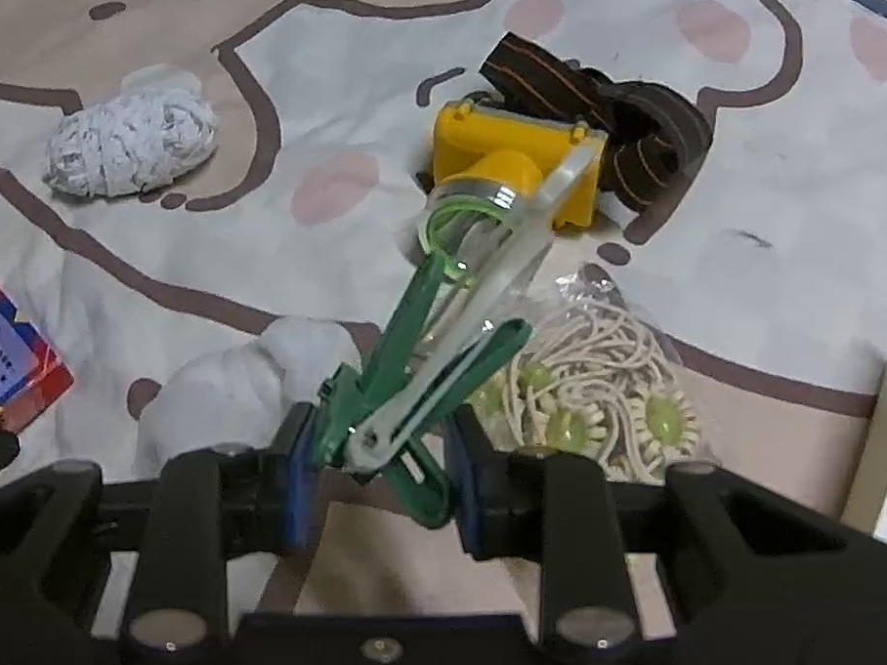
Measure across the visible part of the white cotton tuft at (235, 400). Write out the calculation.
True size ≈ 8.1 cm
Edges: (136, 449), (354, 342)
Size in pixels = √((354 − 136)² + (449 − 342)²) = 243 px
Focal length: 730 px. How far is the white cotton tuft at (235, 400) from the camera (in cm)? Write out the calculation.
Distance = focal length × true size ÷ size in pixels = 730 × 8.1 ÷ 243 = 24.3 cm
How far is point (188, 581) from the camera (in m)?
0.064
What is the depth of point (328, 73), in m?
0.380
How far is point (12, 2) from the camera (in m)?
0.406
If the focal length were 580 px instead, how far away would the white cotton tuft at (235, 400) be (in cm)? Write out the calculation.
Distance = focal length × true size ÷ size in pixels = 580 × 8.1 ÷ 243 = 19.3 cm
